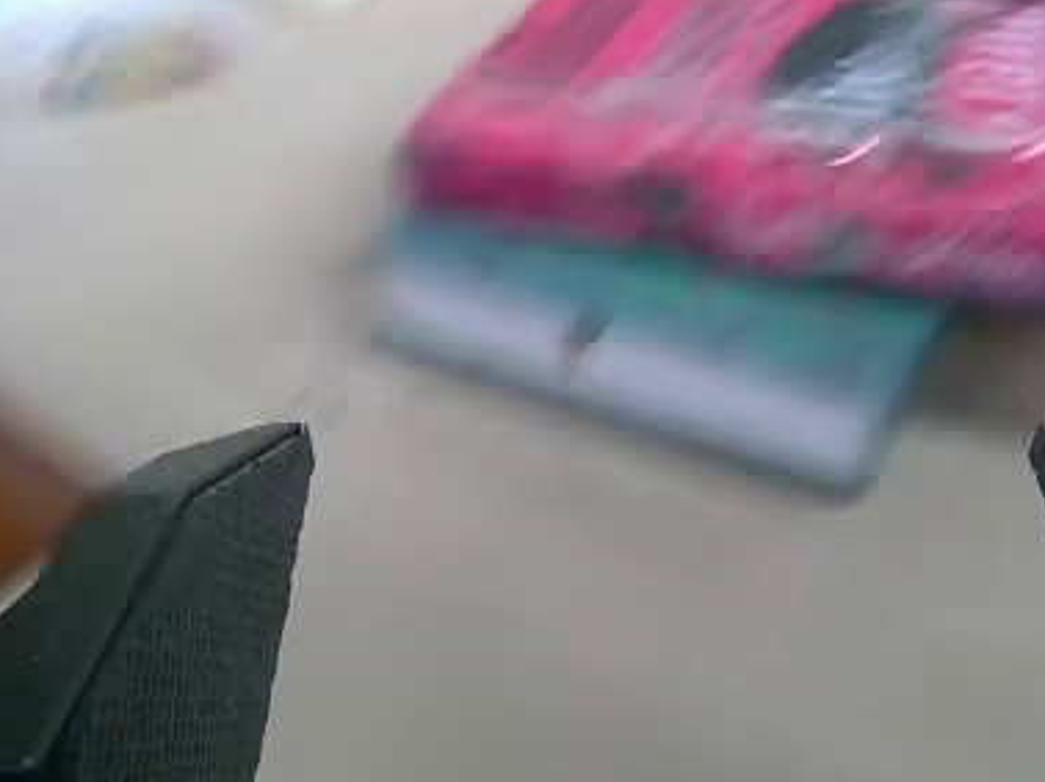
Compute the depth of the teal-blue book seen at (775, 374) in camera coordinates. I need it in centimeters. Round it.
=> 28
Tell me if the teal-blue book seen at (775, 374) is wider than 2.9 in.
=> no
